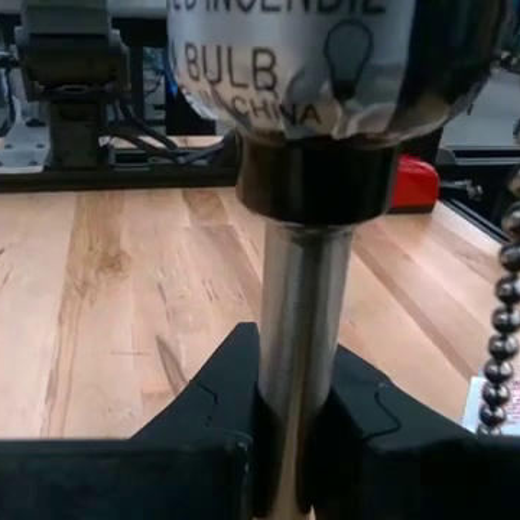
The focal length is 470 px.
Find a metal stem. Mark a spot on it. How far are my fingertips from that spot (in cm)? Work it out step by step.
Where the fingertips would meet: at (282, 344), depth ≈ 11.0 cm
Metal stem: at (308, 252), depth ≈ 6.2 cm
Forward = object depth − fingertip depth = 6.2 − 11.0 = -4.8 cm
Right of the fingertips ≈ -0.1 cm
Down from the fingertips ≈ -2.0 cm
Total distance = √(forward² + right² + down²) = √((-4.8)² + (-0.1)² + (-2.0)²) = 5.2 cm
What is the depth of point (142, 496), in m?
0.036
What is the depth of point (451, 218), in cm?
44.6
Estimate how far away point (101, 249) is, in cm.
35.9
